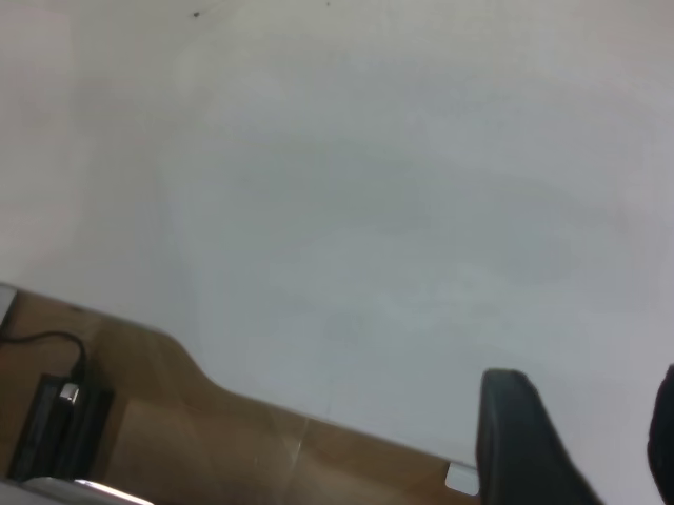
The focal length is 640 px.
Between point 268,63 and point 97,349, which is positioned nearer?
point 268,63

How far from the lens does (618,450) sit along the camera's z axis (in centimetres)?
38.9

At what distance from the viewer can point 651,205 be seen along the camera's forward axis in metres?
0.437

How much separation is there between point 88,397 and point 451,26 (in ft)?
3.616

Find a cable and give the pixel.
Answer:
(81, 362)

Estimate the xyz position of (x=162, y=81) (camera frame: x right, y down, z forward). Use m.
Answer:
(-0.127, -0.133, 0.485)

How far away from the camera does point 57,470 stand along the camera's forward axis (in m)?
1.251

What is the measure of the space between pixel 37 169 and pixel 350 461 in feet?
3.219

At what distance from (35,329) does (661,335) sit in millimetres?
1310

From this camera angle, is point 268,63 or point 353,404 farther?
point 268,63

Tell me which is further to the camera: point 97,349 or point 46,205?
point 97,349

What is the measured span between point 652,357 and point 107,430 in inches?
46.03

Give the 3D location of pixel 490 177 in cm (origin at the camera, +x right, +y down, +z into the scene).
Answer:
(11.1, -5.6, 44.9)

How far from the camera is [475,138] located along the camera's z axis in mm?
459

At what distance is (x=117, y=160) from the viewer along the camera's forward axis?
18.33 inches

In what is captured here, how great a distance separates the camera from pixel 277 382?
410 millimetres

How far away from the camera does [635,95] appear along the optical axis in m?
0.464

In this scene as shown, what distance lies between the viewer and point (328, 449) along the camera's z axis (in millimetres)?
1296
